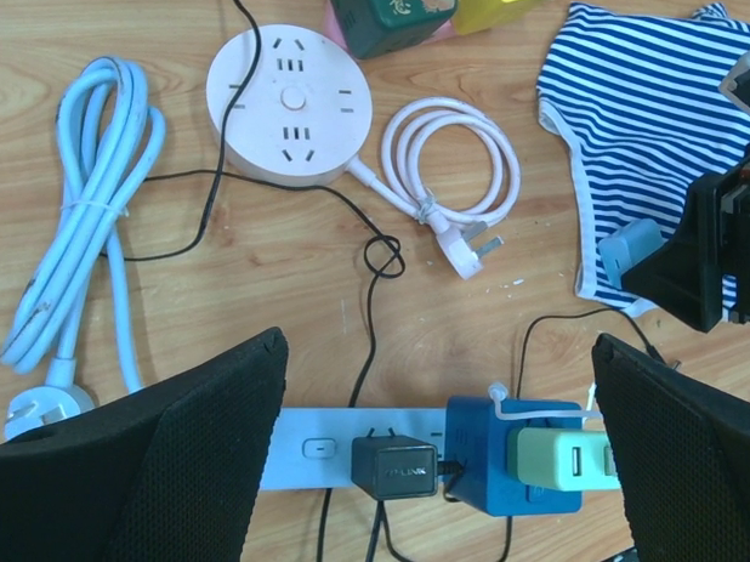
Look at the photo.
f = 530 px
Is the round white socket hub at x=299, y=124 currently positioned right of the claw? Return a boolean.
False
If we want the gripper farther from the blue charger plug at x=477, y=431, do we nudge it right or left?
Left
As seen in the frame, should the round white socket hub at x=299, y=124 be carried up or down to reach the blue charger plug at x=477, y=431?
Down
